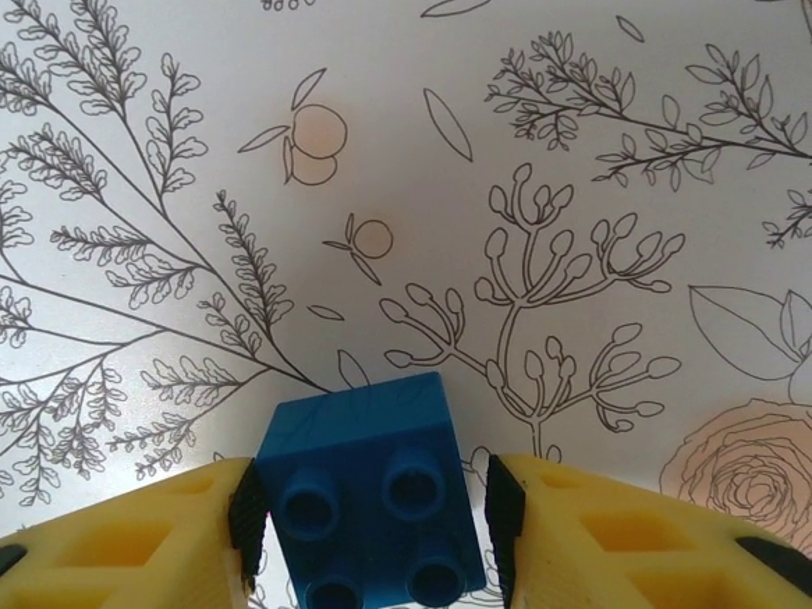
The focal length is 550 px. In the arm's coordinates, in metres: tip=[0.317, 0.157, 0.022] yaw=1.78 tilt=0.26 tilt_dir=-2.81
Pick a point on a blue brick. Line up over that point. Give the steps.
Blue brick: at (367, 512)
Spot straight below the gripper: (377, 481)
Error right in the picture ≈ -0.001 m
Error up in the picture ≈ -0.001 m
Picture right, in the arm's axes = (cos(yaw), sin(yaw)) = (cos(1.78), sin(1.78)) = (-0.208, 0.978)
Picture up, in the arm's axes = (-sin(yaw), cos(yaw)) = (-0.978, -0.208)
Move = error right × picture right + error up × picture up = -0.001 × (-0.208, 0.978) + (-0.001) × (-0.978, -0.208) = (0.001, -0.001) m
Goal = tip + move = (0.317, 0.157) + (0.001, -0.001) = (0.318, 0.156) m
Distance to move = √(0.001² + (-0.001)²) = 0.001 m
Lined up before moving (within 0.02 m)? 0.001 < 0.02, so yes
